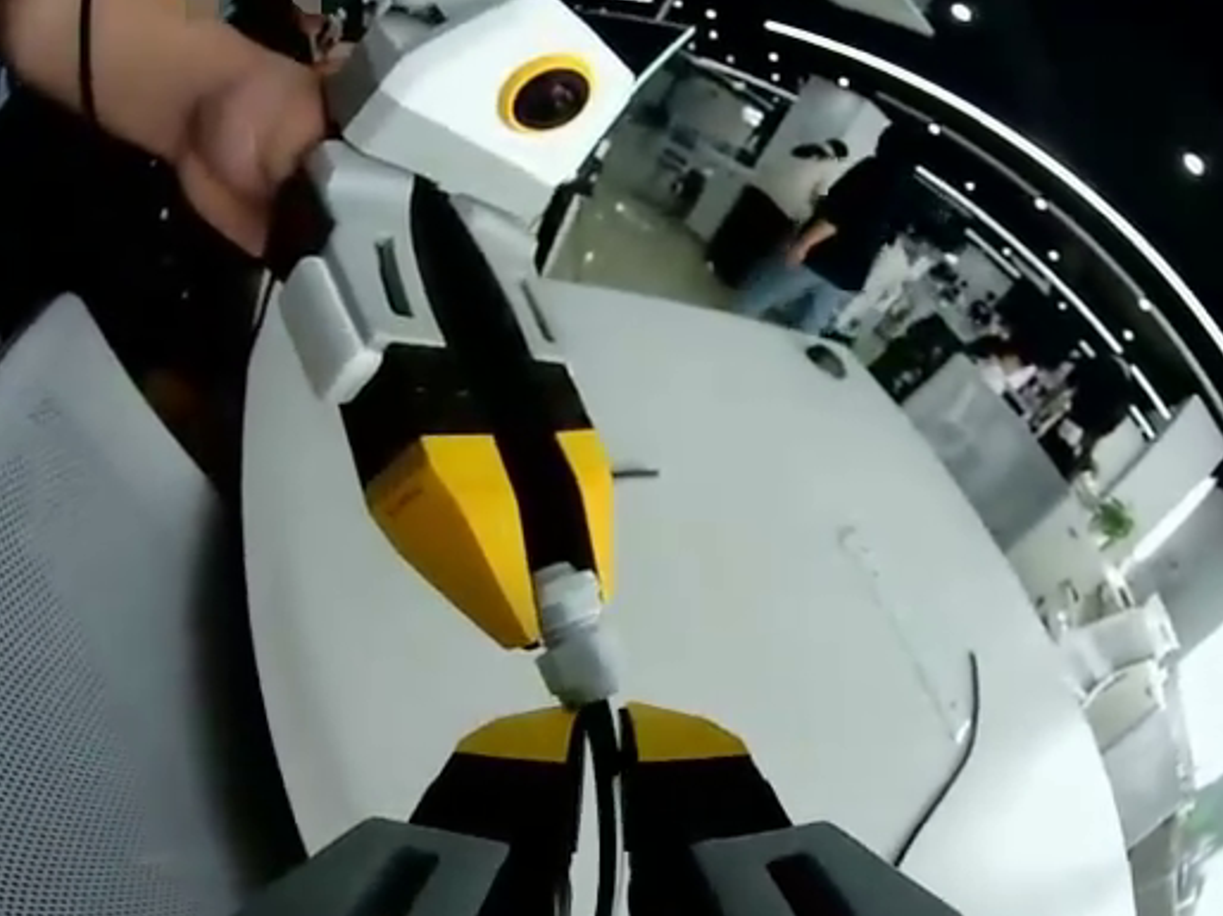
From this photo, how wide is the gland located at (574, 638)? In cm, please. 1.5 cm
